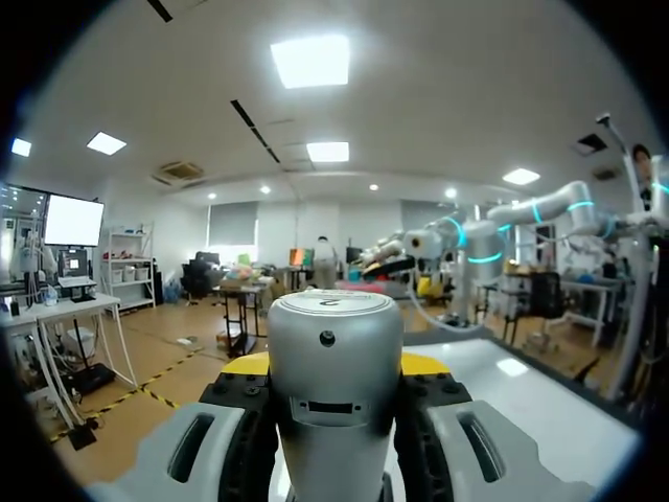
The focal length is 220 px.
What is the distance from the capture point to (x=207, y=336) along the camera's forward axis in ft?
7.926

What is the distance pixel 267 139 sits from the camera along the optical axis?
259.7 cm

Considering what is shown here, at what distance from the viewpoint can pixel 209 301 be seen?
4297mm

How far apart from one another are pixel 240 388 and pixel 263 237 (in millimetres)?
5026

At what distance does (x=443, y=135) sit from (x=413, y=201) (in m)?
2.340

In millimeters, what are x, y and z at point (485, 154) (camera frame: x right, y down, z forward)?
(2267, -1628, 2616)

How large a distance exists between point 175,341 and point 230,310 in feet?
4.839

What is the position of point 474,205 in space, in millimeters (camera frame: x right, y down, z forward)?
(3219, -1280, 4508)

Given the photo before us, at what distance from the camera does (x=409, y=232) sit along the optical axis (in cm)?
52.3

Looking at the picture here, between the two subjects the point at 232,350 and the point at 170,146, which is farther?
the point at 170,146

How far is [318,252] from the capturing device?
4406 millimetres

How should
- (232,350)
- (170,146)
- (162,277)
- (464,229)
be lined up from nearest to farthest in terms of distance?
(464,229), (232,350), (170,146), (162,277)

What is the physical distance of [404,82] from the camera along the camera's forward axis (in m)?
1.511

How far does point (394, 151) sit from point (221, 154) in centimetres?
268.2

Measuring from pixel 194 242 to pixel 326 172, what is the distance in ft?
12.099

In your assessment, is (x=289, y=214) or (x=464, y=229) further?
(x=289, y=214)

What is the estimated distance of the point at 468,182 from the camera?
387.4cm

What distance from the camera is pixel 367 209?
4.783 m

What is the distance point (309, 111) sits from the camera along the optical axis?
2052mm

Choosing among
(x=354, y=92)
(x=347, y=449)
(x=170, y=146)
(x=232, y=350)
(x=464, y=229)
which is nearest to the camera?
(x=347, y=449)

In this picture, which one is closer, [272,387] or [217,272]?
[272,387]

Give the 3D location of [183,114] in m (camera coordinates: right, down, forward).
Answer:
(-1.732, -1.602, 1.595)

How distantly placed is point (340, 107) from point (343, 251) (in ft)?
10.199
